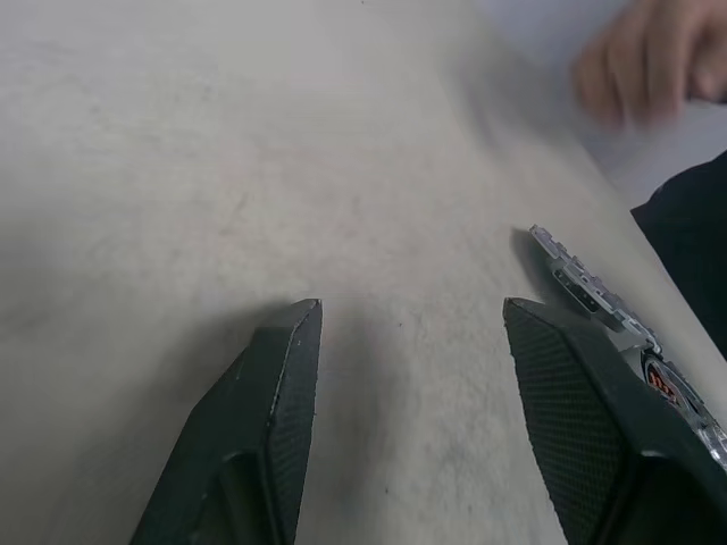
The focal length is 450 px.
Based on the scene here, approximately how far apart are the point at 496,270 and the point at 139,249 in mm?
140

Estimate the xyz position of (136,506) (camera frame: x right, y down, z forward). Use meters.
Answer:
(-0.034, 0.035, 0.068)

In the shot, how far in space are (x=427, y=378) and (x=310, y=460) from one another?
46 mm

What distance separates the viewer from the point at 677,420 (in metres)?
0.06

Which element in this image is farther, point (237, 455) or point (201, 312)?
point (201, 312)

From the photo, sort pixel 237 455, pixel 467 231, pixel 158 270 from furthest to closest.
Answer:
1. pixel 467 231
2. pixel 158 270
3. pixel 237 455

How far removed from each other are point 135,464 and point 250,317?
0.120 feet

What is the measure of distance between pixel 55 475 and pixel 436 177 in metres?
0.17

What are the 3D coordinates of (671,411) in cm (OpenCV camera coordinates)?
(4.4, 1.9, 6.2)

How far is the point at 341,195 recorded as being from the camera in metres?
0.14

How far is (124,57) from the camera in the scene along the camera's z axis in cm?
11.6

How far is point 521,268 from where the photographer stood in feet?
0.67

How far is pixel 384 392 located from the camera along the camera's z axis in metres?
0.11

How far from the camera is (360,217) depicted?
0.468ft

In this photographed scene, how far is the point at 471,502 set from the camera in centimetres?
11.1

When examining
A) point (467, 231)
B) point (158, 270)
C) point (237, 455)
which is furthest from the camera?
point (467, 231)

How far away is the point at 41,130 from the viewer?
9.2cm

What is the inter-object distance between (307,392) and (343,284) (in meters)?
0.04

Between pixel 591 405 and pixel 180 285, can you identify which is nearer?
pixel 591 405

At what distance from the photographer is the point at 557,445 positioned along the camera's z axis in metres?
0.08

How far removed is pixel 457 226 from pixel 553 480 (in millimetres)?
118

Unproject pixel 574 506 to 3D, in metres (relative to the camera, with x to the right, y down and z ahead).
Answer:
(0.034, 0.037, 0.071)

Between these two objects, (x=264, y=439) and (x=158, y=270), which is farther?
(x=158, y=270)
